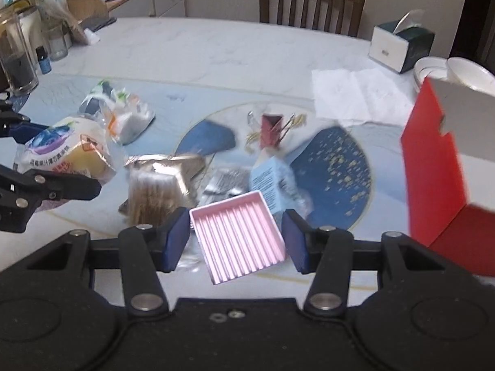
Q: If a label said the tissue box at pixel <398, 51> is shorter than the pink tray at pixel <240, 239>, would the label be inaccurate?
A: Yes.
Q: Which of the tissue box at pixel <398, 51> or the pink tray at pixel <240, 239> would throw a shadow covering more area if both stood equally far from a single light?
A: The tissue box.
Q: If this photo were flipped vertically, which side would the tissue box at pixel <398, 51> be on, right or left?
A: Right.
